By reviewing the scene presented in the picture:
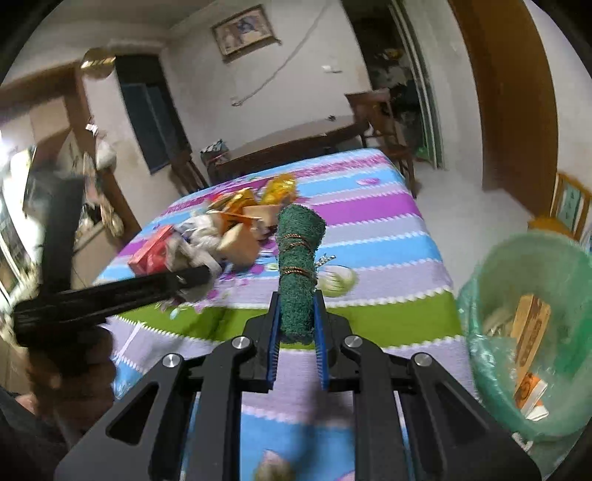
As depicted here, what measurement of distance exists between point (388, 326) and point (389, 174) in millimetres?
326

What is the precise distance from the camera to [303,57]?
62.23 inches

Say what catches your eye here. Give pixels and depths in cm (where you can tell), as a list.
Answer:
- green bag [528, 333]
- wooden table [289, 144]: 107.1 cm

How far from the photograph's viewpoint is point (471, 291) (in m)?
0.156

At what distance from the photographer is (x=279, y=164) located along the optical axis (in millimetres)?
1150

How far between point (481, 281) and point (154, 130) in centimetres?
238.7

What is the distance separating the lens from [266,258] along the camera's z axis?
285 mm

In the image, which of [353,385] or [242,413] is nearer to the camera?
[353,385]

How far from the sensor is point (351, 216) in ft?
1.011

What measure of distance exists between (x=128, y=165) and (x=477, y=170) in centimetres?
286.2

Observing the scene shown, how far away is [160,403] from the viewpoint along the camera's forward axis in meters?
0.041

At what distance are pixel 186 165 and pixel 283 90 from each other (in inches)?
45.51

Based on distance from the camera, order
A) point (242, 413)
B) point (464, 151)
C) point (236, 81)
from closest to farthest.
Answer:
1. point (242, 413)
2. point (464, 151)
3. point (236, 81)

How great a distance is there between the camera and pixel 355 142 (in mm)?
1900

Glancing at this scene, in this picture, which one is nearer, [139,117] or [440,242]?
[440,242]

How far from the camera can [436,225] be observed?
128.6cm

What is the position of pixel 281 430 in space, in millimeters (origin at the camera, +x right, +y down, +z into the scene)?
(-11, 122, 112)

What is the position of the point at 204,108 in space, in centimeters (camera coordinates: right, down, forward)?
(-102.2, -148.5, 199.6)
